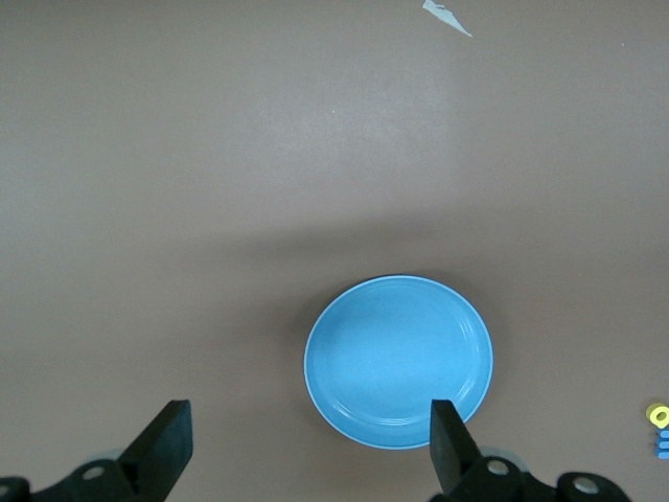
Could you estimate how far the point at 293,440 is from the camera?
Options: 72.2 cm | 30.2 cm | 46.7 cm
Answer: 46.7 cm
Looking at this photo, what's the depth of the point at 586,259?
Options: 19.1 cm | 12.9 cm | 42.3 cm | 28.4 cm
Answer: 42.3 cm
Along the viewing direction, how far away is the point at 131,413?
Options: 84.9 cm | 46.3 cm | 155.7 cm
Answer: 46.3 cm
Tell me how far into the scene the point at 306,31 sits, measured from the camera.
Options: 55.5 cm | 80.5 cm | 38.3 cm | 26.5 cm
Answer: 38.3 cm
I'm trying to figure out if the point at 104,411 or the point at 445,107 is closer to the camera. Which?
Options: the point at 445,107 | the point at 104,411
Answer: the point at 445,107
